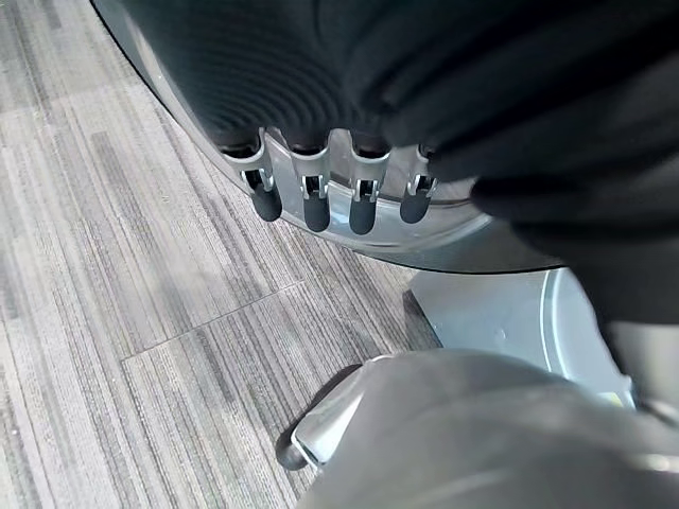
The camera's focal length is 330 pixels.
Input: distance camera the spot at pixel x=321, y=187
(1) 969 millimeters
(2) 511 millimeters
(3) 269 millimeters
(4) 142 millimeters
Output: (4) 142 millimeters
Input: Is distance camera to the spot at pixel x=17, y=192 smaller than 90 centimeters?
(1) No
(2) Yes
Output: (2) Yes
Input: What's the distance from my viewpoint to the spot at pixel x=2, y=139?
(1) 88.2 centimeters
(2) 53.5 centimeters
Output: (2) 53.5 centimeters
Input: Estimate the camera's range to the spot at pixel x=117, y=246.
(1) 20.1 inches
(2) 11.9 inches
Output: (1) 20.1 inches
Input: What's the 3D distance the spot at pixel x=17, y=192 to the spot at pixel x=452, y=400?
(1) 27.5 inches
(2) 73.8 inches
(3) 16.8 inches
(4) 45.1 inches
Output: (1) 27.5 inches
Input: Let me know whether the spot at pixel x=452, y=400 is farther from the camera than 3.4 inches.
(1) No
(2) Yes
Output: (2) Yes
